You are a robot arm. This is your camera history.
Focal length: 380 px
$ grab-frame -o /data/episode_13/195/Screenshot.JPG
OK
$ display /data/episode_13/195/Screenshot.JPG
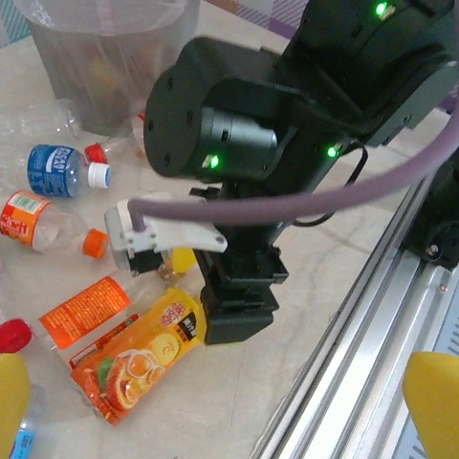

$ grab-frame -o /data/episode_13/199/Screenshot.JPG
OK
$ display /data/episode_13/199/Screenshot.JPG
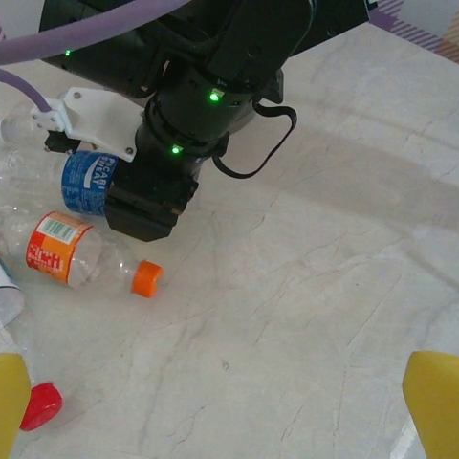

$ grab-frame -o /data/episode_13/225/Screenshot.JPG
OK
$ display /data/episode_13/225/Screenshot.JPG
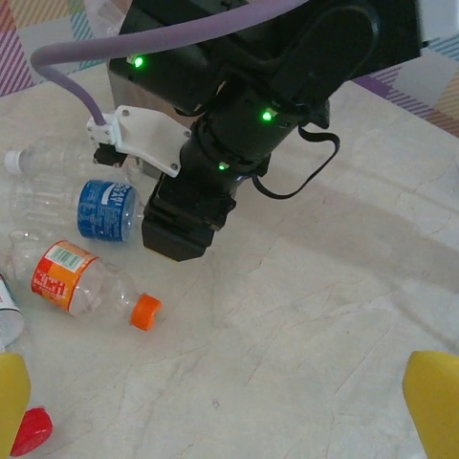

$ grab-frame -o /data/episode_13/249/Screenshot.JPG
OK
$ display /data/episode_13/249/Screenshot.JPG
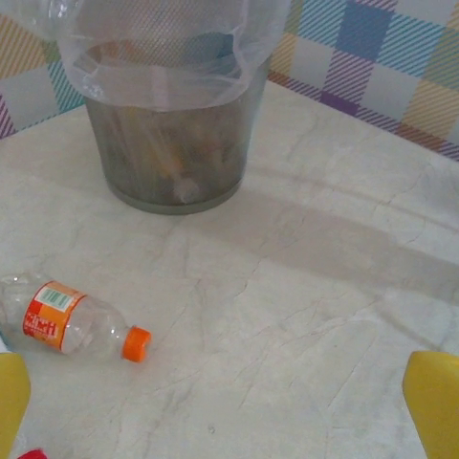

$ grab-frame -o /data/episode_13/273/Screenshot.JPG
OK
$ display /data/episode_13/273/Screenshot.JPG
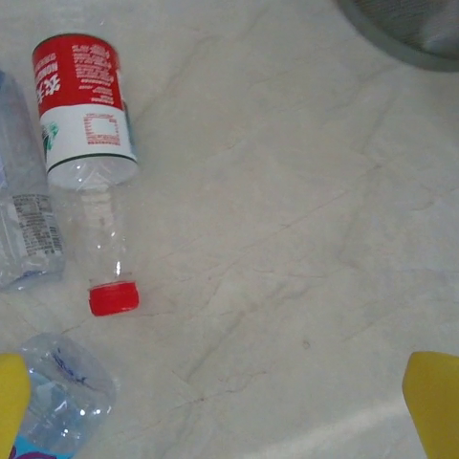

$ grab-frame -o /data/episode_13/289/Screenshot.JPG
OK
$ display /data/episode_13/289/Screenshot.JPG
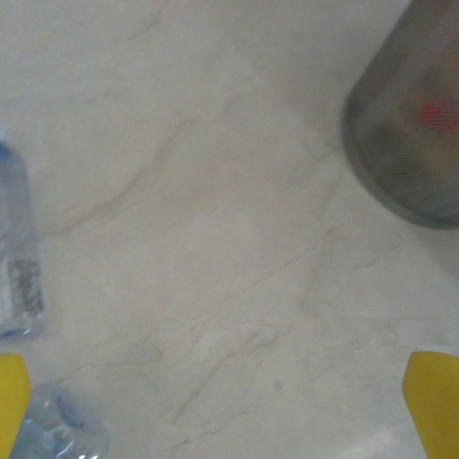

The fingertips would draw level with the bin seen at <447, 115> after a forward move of 0.25 metres.
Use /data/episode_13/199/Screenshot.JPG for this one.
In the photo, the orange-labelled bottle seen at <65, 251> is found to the left of the gripper.
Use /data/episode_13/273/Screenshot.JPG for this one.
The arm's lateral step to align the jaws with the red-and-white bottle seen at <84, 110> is 0.08 metres left.
